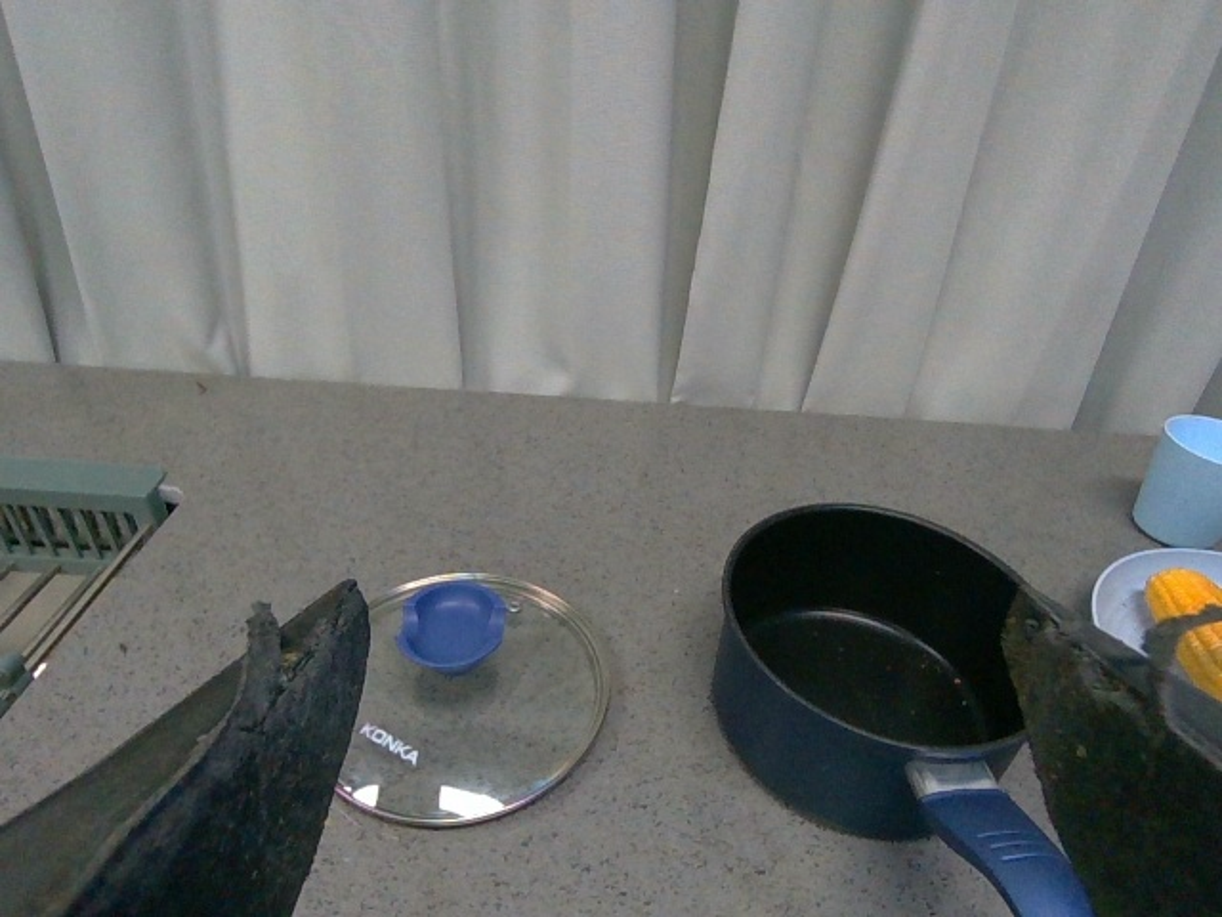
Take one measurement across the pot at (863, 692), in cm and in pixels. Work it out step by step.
Actual span ≈ 16.2 cm
Opposite edges: (862, 835), (990, 558)
Span in the image = √((990 - 862)² + (835 - 558)²) = 305 px
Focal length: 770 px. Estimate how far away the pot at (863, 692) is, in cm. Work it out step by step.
Depth = focal length × actual span / span in the image = 770 × 16.2 / 305 = 40.9 cm
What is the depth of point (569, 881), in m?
0.344
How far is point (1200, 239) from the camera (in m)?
0.635
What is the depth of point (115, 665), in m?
0.434
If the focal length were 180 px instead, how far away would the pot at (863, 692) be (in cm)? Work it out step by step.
Depth = focal length × actual span / span in the image = 180 × 16.2 / 305 = 9.6 cm
